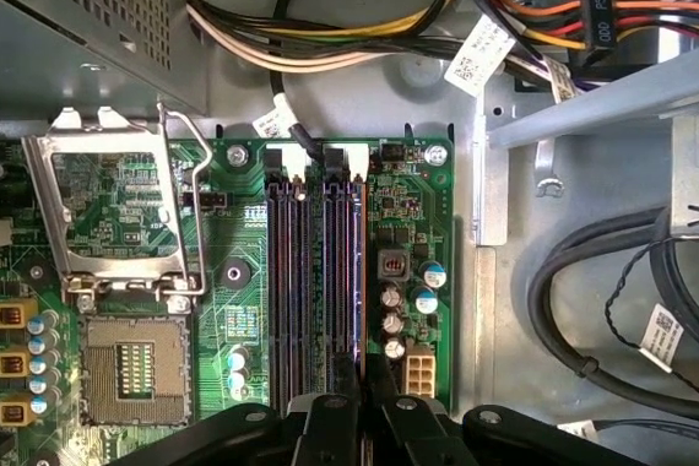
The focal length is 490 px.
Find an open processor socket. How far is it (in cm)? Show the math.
Pixel: (135, 366)
Opposite edges: (81, 370), (189, 370)
Apparent size = 189 - 81 = 108 px
Physical size ≈ 4.1 cm
Distance = focal length · physical size / apparent size = 490 · 4.1 / 108 = 18.6 cm
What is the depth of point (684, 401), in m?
0.17
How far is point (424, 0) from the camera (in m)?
0.18
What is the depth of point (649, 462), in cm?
19.0
